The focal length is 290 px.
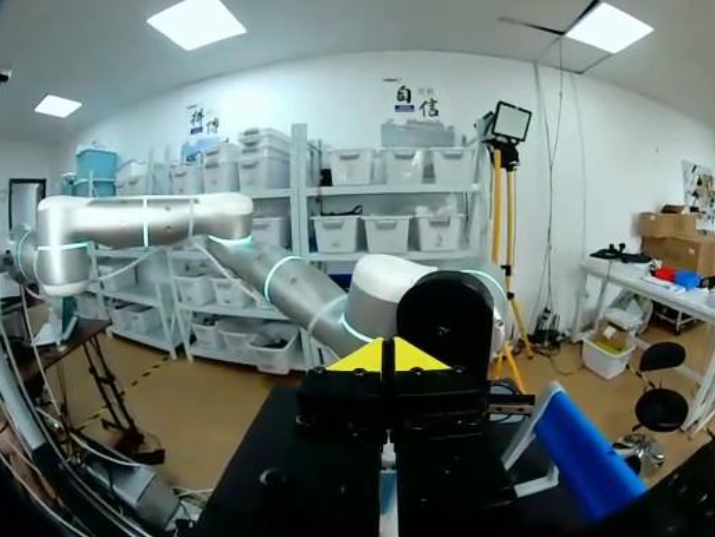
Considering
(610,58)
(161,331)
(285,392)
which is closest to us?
(285,392)

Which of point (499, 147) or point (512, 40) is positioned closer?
point (499, 147)

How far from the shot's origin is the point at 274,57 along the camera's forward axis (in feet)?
6.620

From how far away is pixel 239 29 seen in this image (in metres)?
1.472

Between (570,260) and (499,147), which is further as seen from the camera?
(570,260)

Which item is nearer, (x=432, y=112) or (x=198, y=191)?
(x=198, y=191)

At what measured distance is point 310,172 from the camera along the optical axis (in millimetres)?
1890

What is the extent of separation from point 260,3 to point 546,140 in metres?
2.559

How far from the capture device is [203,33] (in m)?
1.406

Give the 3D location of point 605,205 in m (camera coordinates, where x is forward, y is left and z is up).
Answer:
(2.060, -2.424, 0.553)

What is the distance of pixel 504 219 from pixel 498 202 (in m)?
0.700

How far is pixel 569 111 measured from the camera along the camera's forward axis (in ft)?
6.273

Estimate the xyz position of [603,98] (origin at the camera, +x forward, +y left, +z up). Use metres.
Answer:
(1.800, -2.508, 1.687)

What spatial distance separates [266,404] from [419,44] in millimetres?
2589

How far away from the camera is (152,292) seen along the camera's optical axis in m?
2.338

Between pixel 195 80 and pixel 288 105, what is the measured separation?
1196 mm

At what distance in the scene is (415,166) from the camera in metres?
1.707

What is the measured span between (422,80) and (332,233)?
4.951ft

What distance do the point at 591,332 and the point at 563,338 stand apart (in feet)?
1.259

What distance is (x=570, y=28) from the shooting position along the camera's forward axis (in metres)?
1.145

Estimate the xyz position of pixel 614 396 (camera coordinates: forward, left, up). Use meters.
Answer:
(1.265, -1.694, -0.965)

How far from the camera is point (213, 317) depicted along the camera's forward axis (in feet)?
7.789

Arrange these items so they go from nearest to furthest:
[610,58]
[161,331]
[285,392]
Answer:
[285,392] < [610,58] < [161,331]
